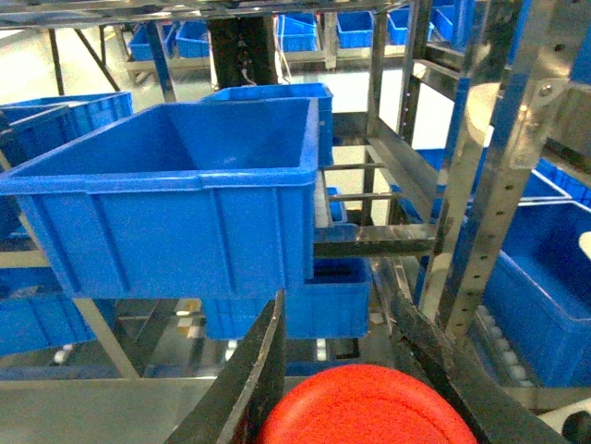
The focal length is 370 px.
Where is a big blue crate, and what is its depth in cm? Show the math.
Position in the image: (183, 199)
Opposite edges: (19, 200), (312, 197)
Size in pixels = sqrt((312 - 19)^2 + (200 - 197)^2) = 293 px
True size: about 32.7 cm
Distance from the camera = focal length * true size / size in pixels = 370 * 32.7 / 293 = 41.3 cm
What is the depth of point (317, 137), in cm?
49.3
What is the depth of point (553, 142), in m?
0.565
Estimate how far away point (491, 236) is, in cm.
63.9
